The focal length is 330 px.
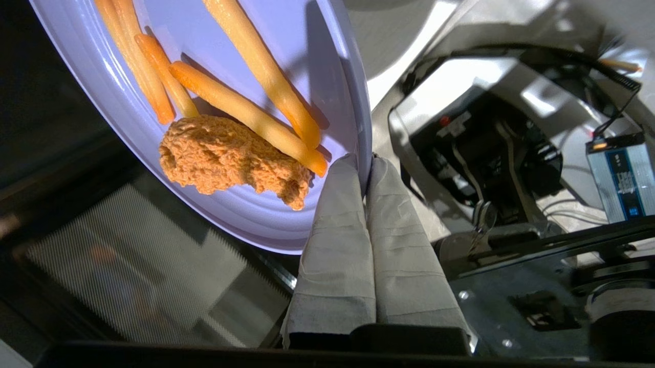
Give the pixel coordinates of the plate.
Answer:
(256,225)

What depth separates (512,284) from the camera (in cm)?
37.2

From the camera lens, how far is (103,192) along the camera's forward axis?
1.315 ft

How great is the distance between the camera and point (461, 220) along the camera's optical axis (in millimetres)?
1113

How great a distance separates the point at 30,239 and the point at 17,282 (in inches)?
1.75

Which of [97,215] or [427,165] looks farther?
[427,165]

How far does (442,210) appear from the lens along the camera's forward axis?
1.085m

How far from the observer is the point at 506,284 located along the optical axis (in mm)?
379

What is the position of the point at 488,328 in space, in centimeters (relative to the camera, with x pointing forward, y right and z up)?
(42.9, 21.1, -18.9)

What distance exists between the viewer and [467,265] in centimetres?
42.5

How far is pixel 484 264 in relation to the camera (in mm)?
398

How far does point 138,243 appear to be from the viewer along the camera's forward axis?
0.405 meters

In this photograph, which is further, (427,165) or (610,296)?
(427,165)

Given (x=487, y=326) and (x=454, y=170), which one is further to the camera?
(x=454, y=170)

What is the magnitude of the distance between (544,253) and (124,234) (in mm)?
471

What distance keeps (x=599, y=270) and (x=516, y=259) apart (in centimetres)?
7.4

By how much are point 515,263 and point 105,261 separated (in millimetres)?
464

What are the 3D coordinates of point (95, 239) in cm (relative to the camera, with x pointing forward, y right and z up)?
(38.3, -27.3, -6.4)
